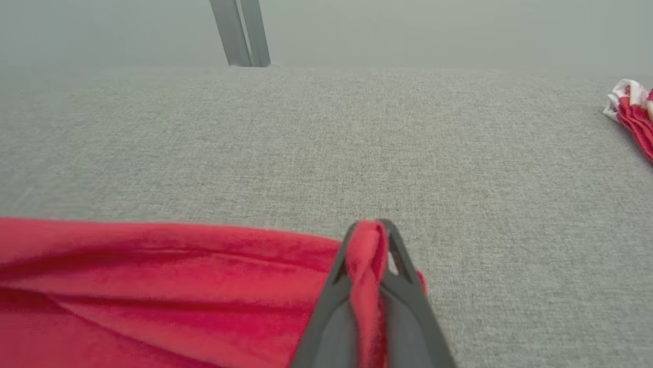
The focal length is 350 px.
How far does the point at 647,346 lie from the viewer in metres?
0.115

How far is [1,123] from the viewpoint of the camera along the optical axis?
267mm

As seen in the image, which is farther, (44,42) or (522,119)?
(44,42)

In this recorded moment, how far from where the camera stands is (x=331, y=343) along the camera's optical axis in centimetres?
6.4

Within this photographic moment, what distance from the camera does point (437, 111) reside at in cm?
24.4

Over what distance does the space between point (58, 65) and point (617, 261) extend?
874 millimetres

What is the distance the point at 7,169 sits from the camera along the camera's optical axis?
0.220 meters

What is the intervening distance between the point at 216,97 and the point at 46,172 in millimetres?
119

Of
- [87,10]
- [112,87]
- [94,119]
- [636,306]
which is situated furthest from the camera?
[87,10]

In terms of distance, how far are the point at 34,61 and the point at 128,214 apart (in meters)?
0.721

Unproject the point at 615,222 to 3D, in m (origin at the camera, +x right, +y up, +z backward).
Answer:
(0.144, -0.019, -0.158)

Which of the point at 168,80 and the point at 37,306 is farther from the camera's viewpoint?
the point at 168,80

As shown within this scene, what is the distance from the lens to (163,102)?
0.274 m

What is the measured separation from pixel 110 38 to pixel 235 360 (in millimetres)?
704

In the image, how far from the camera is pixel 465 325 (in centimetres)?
12.7

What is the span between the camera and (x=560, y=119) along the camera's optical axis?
230mm

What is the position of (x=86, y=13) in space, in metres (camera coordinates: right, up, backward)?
(-0.402, 0.285, -0.619)

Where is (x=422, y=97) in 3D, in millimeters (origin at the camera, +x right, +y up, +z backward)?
(73, 66, -263)

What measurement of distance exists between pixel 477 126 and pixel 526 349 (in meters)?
0.150

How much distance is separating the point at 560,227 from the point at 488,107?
118 millimetres

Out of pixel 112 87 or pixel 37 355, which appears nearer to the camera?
pixel 37 355

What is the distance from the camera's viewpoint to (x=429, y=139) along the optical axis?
0.217 metres

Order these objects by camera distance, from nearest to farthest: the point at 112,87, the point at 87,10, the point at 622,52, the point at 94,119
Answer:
the point at 94,119 → the point at 112,87 → the point at 622,52 → the point at 87,10
